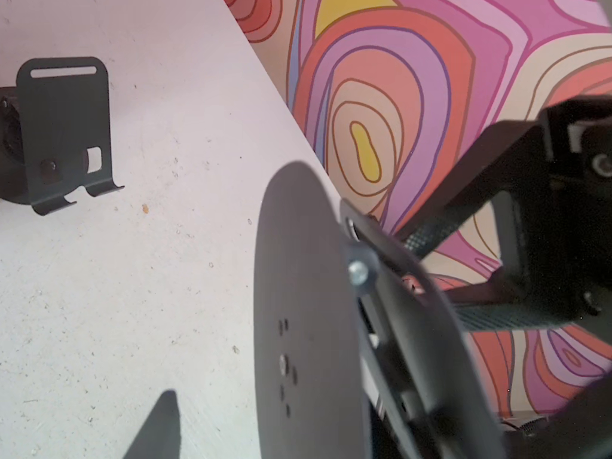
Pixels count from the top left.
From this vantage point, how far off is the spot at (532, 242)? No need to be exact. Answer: It's 16 centimeters away.
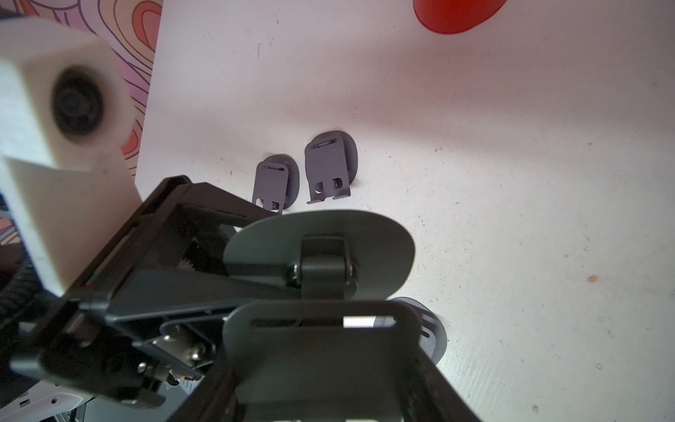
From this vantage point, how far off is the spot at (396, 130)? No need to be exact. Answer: It's 31 centimeters away.
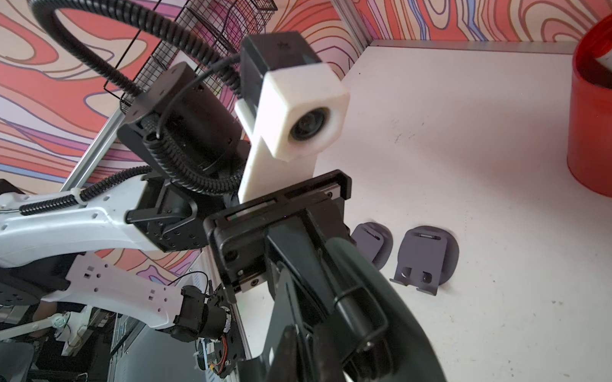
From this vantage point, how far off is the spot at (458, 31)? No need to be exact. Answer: It's 54 centimeters away.
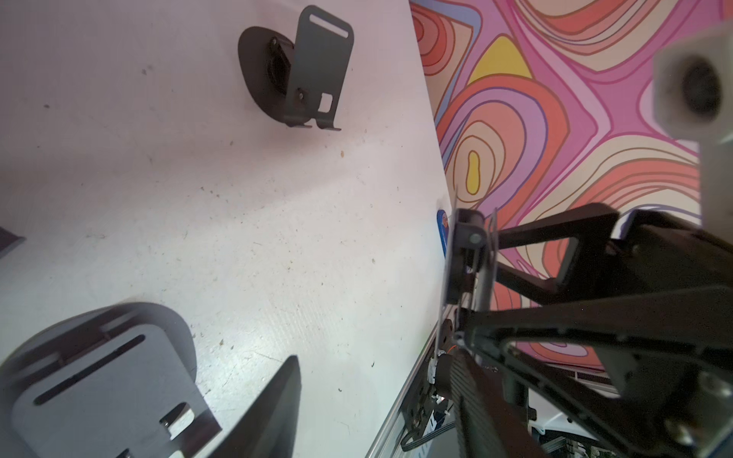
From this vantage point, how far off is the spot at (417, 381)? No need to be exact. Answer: It's 40 centimeters away.
